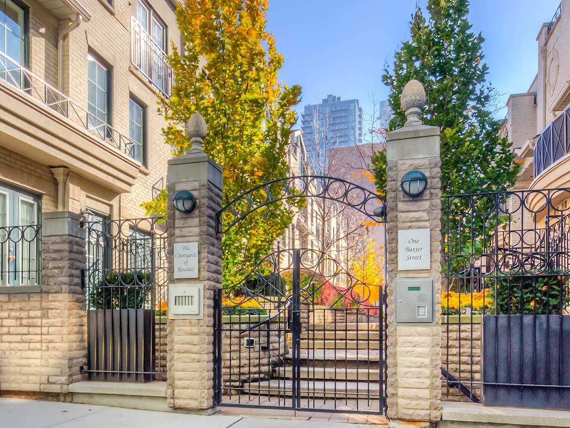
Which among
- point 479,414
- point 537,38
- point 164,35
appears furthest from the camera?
point 537,38

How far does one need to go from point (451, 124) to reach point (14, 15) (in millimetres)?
9406

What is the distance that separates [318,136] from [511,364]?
18.0 meters

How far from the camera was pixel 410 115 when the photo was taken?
20.7ft

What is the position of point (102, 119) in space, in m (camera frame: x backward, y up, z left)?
(-13.46, 2.56, 4.90)

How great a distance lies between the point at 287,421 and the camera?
635 cm

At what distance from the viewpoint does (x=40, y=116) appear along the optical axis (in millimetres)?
9710

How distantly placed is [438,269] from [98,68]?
1111 cm

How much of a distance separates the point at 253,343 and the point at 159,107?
32.8 feet

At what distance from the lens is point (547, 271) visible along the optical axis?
19.3ft

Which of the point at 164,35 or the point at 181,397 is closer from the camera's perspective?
the point at 181,397

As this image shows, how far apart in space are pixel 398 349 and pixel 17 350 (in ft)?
18.6

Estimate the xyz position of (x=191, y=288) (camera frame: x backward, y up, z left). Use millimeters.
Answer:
(-6773, -997, 1250)

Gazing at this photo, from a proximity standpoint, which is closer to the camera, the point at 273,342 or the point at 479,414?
the point at 479,414

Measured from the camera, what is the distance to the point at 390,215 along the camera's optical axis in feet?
20.2

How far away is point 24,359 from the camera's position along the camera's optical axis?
301 inches

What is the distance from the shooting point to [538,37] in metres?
22.2

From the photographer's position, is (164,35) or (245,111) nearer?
(245,111)

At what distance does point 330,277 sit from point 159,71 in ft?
41.7

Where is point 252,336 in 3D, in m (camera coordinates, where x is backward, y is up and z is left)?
(-8.21, -2.02, 0.51)

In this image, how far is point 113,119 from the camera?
13.6m

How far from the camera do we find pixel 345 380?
6.72 m

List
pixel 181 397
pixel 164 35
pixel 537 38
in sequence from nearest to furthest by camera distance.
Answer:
pixel 181 397 → pixel 164 35 → pixel 537 38
